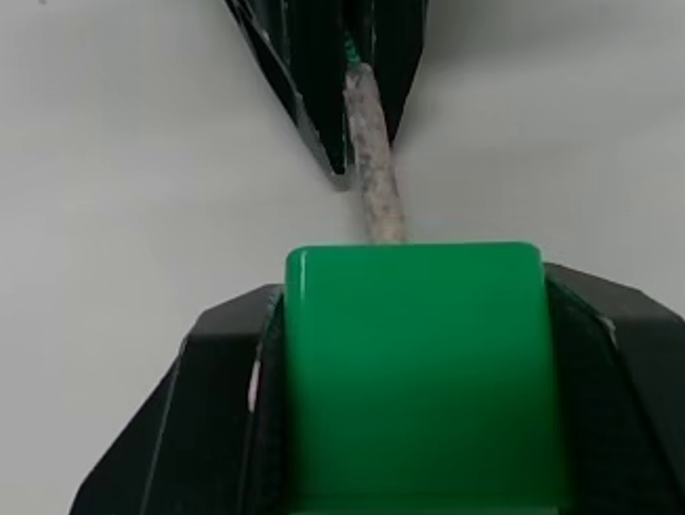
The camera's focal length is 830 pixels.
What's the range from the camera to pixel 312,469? 7.7 cm.
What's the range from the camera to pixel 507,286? 8.4 cm.
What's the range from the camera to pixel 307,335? 8.2 cm.
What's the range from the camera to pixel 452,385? 7.9 cm.
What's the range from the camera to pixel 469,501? 7.6 cm.
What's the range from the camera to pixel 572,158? 12.4 cm.
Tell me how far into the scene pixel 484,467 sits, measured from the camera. 7.6 cm.
